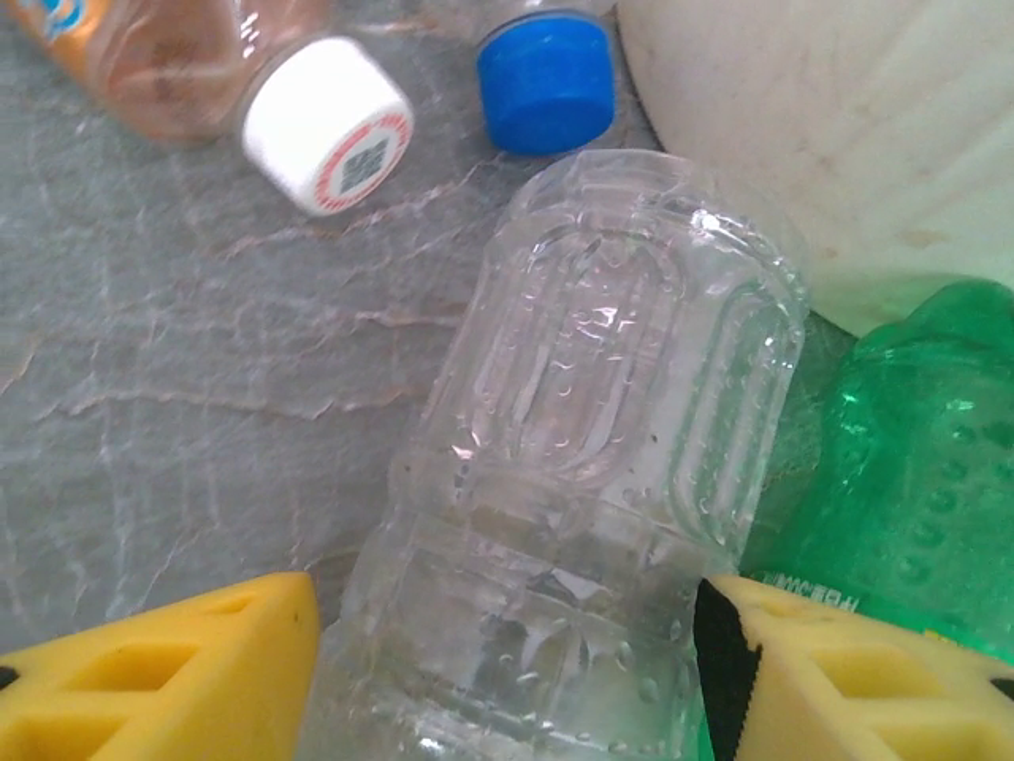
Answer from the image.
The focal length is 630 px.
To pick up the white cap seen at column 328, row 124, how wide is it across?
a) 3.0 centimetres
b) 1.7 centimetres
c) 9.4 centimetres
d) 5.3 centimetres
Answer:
a
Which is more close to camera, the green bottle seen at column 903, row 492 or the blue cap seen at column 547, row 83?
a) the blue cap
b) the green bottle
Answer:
b
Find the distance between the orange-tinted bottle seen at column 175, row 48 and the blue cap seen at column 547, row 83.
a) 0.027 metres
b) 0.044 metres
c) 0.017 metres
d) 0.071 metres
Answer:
d
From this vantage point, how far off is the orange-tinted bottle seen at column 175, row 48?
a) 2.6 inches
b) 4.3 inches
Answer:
b
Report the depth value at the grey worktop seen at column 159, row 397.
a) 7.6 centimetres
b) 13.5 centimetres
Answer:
b
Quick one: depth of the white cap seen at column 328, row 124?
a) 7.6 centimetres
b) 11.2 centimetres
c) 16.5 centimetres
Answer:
b
